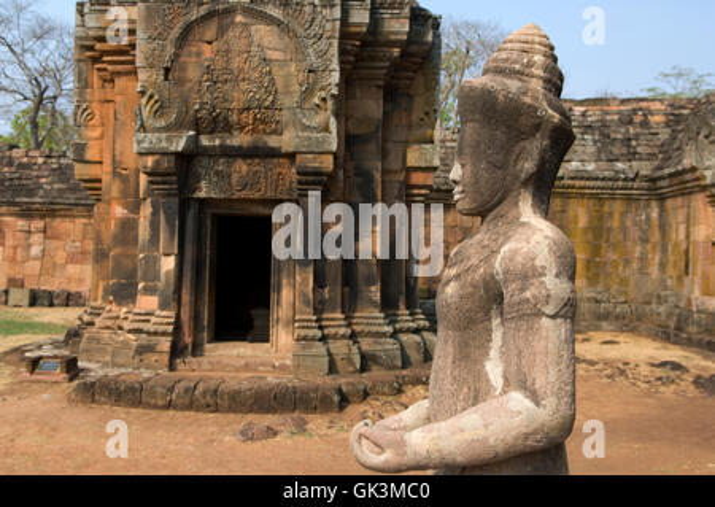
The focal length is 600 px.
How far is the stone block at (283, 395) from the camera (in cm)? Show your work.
Endpoints: (283, 381), (283, 412)
Physical span ~ 33.6 cm
Apparent span = 412 - 381 = 31 px
Distance = focal length * physical span / apparent span = 600 * 33.6 / 31 = 650.3 cm
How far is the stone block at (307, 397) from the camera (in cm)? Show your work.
Endpoints: (307, 381), (306, 412)
Physical span ~ 33.5 cm
Apparent span = sqrt((307 - 306)**2 + (412 - 381)**2) = 31 px
Distance = focal length * physical span / apparent span = 600 * 33.5 / 31 = 648.4 cm
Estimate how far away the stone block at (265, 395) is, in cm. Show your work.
Endpoints: (264, 381), (264, 413)
Physical span ~ 34.3 cm
Apparent span = 413 - 381 = 32 px
Distance = focal length * physical span / apparent span = 600 * 34.3 / 32 = 643.1 cm
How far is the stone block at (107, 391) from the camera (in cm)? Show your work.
Endpoints: (107, 376), (107, 404)
Physical span ~ 31.0 cm
Apparent span = 404 - 376 = 28 px
Distance = focal length * physical span / apparent span = 600 * 31.0 / 28 = 664.3 cm
